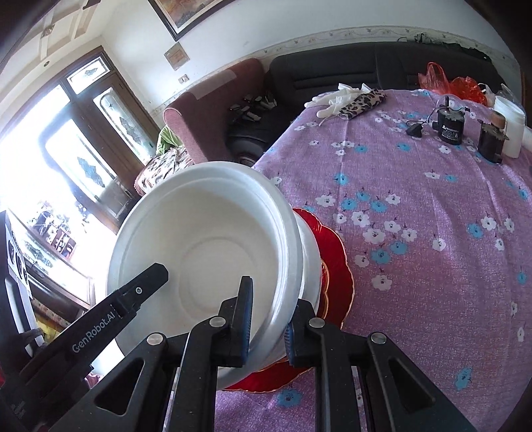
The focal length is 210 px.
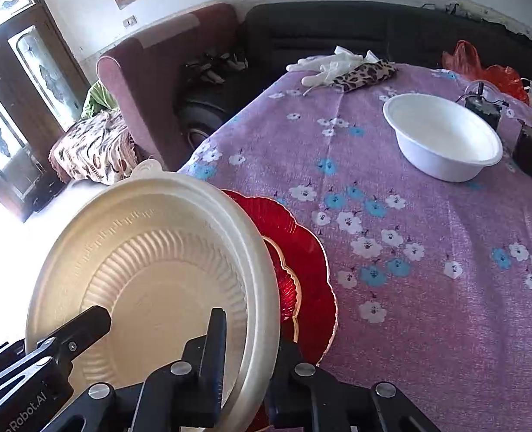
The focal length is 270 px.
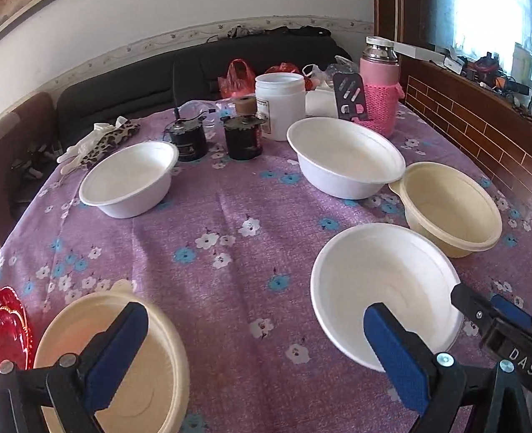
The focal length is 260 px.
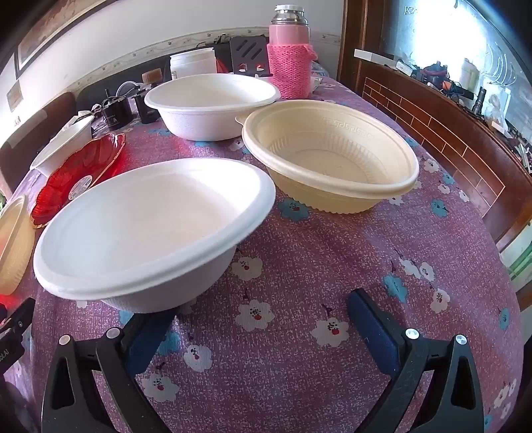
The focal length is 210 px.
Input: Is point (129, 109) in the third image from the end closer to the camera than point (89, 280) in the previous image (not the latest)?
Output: No
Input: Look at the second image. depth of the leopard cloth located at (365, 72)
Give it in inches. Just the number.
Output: 16.4
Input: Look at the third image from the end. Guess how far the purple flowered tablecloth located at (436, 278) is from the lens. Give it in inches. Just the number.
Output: 7.3
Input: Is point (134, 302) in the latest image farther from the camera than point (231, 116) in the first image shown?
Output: No
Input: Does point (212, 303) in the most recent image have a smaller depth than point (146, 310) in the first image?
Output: Yes
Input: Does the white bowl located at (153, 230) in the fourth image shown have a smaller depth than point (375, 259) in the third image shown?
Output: Yes
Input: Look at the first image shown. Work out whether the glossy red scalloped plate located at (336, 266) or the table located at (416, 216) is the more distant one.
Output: table
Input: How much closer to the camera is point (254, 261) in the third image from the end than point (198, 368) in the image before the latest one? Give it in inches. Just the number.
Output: 3.4
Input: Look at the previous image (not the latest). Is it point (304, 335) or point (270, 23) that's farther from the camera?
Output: point (270, 23)
